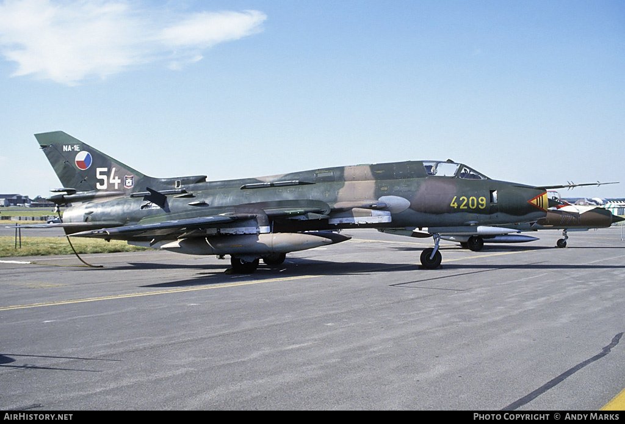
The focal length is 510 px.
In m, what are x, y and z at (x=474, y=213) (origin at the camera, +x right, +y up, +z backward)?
(4.79, -0.05, -15.02)

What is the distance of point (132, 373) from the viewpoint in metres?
5.34

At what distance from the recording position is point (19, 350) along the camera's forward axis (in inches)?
249

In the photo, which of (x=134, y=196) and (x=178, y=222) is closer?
(x=178, y=222)

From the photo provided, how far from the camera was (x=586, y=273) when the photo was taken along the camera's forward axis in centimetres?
1394

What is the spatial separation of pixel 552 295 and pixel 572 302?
0.83 metres

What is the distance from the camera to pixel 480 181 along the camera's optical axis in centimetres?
1538

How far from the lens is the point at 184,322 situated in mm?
8008

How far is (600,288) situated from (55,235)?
44.2 metres

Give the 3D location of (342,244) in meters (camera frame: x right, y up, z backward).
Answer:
(1.75, -1.93, -30.03)

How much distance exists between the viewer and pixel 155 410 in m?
4.34

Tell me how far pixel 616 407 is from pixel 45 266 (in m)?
17.8

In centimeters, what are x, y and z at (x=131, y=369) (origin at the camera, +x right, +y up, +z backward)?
(-196, -170, -550)

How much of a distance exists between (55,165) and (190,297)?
1110cm

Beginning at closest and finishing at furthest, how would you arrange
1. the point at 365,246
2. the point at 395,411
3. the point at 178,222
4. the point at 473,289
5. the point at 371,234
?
the point at 395,411
the point at 473,289
the point at 178,222
the point at 365,246
the point at 371,234

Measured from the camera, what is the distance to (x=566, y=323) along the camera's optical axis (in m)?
7.64

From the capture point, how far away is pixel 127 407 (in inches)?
173

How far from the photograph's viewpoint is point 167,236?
53.2 feet

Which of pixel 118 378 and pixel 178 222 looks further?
pixel 178 222

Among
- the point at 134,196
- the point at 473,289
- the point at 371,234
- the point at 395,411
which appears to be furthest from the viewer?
the point at 371,234

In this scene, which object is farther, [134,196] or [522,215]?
[134,196]

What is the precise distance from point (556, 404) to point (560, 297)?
20.5ft

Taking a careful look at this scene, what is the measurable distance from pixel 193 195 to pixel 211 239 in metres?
2.77
